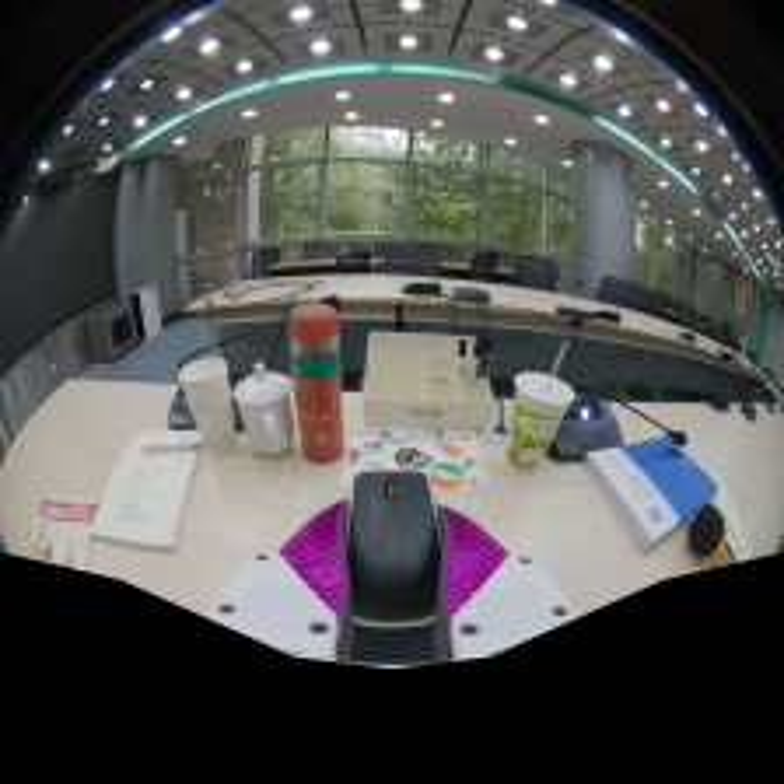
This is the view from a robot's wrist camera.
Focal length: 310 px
### Which object is physically narrower, the small jar or the white box at x=425, y=379?
the small jar

### If the fingers spread to 1.4in, is the tall red bottle too wide for them? True or false?
true

### In the photo, is the green-labelled cup at x=537, y=418 further right or further left than the small jar?
right

